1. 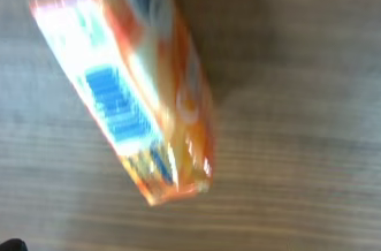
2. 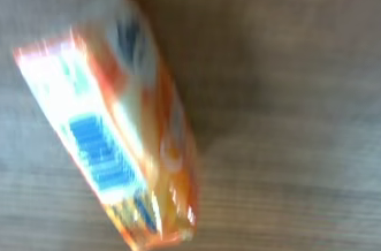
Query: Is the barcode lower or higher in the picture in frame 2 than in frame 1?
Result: Lower.
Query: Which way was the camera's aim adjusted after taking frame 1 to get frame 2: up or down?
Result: Up.
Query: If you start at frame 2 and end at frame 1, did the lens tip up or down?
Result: Down.
